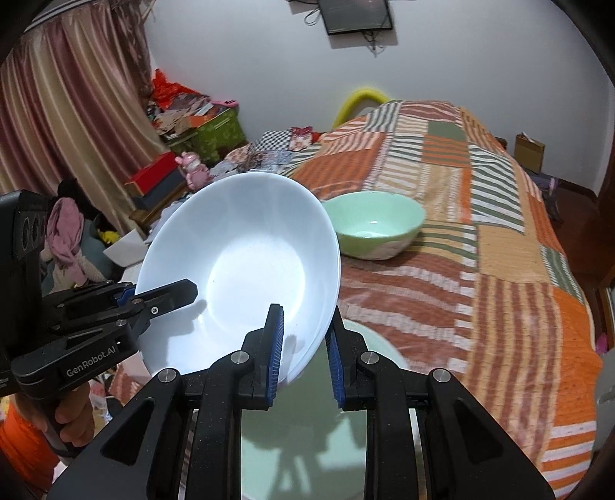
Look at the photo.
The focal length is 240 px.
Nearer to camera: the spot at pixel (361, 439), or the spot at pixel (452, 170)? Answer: The spot at pixel (361, 439).
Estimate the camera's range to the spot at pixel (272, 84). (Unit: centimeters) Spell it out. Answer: One hundred thirty-six centimetres.
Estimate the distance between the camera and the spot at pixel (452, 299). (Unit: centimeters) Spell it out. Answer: Twenty-two centimetres.
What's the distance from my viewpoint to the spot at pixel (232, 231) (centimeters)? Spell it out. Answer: Eighteen centimetres.
